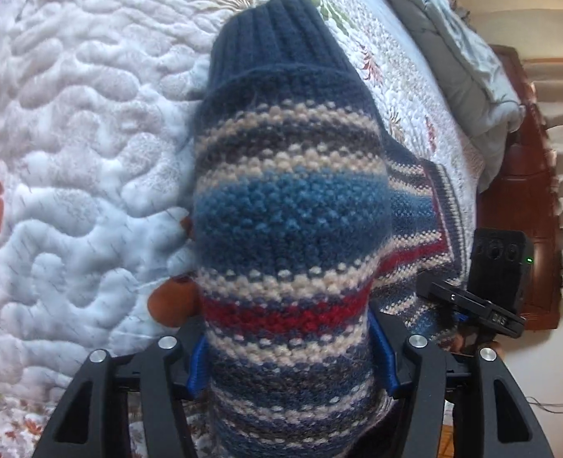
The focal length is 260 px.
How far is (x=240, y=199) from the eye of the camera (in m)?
0.077

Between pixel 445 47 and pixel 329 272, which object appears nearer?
pixel 329 272

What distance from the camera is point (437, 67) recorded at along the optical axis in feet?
2.033

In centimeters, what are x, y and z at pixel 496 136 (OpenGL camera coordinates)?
(93.6, 40.4, -75.4)

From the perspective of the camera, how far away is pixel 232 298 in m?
0.078

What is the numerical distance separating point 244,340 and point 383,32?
1.878ft

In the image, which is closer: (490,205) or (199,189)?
(199,189)

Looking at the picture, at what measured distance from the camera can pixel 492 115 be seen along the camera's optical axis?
2.206 feet

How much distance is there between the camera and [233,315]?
78mm

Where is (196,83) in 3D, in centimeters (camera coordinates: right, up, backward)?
(-4.3, 7.2, -10.6)

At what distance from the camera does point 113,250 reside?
0.261 ft

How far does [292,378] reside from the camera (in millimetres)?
71

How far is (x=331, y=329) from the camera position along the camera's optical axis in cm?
7.5

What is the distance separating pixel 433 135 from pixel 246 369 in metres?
0.592

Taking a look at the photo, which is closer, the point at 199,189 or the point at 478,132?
the point at 199,189

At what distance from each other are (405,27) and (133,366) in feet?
3.132

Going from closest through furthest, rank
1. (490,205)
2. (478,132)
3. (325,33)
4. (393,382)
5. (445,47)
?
(393,382), (325,33), (445,47), (478,132), (490,205)

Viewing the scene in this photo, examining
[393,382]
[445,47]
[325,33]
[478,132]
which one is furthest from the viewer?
[478,132]

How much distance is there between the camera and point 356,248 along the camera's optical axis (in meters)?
0.081

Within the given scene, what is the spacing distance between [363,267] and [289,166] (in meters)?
0.042

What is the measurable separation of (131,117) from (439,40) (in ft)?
3.064

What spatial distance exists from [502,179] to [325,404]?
145.8 cm

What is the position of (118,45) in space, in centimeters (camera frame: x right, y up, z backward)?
(-7.5, 8.2, -7.3)
